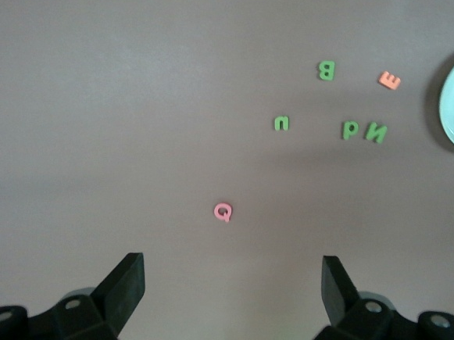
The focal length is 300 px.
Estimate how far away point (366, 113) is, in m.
0.540
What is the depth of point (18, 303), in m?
0.614
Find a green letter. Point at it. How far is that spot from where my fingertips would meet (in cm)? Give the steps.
Where the fingertips would meet: pixel (233, 270), depth ≈ 16.4 cm
Green letter: pixel (376, 133), depth ≈ 54.2 cm
Forward = object depth - fingertip depth = 54.2 - 16.4 = 37.8 cm
Right of the fingertips ≈ 23.3 cm
Down from the fingertips ≈ -10.2 cm
Straight-line distance = sqrt(forward^2 + right^2 + down^2) = sqrt(37.8^2 + 23.3^2 + (-10.2)^2) = 45.6 cm
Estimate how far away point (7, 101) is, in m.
0.520
